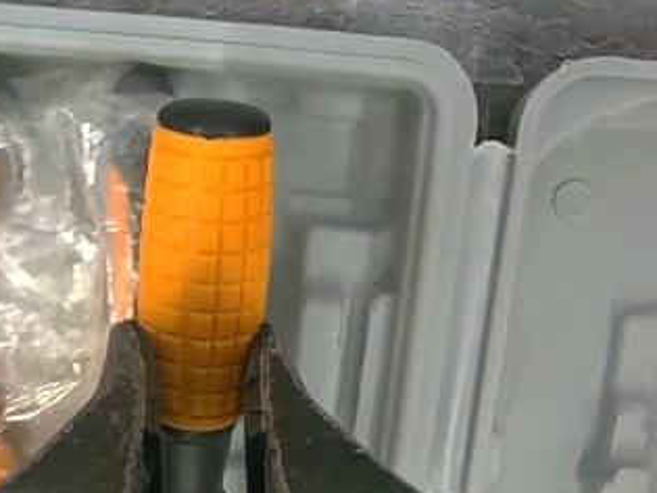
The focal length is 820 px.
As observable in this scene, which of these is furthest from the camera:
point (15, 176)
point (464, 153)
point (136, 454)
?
point (464, 153)

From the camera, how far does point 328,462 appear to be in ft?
0.29

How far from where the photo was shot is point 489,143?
0.597 feet

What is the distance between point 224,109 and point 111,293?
4.6 centimetres

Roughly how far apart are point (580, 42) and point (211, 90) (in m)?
0.08

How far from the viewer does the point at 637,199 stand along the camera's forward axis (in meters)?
0.19

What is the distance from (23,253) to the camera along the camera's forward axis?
0.518 ft

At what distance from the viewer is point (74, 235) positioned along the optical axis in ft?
0.51

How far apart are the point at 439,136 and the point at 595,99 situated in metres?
0.04

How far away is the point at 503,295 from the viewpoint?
7.52 inches

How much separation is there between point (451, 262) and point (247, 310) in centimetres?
6.7

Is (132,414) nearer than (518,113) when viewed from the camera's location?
Yes

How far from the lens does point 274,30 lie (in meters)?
0.16

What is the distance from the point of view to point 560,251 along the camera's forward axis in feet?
0.62

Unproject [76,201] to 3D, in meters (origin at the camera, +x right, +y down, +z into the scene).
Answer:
(-0.050, -0.009, 0.156)

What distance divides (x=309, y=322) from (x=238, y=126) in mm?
68

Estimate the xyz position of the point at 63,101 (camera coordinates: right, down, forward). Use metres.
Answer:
(-0.052, -0.028, 0.155)

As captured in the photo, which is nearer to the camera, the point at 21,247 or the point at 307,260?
the point at 21,247

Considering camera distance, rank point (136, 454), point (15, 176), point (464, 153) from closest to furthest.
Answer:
point (136, 454), point (15, 176), point (464, 153)

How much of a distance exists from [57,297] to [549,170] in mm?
109

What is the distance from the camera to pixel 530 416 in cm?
19.6

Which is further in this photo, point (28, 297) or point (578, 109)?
point (578, 109)

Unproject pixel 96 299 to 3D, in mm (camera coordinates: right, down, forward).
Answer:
(-46, 10, 157)
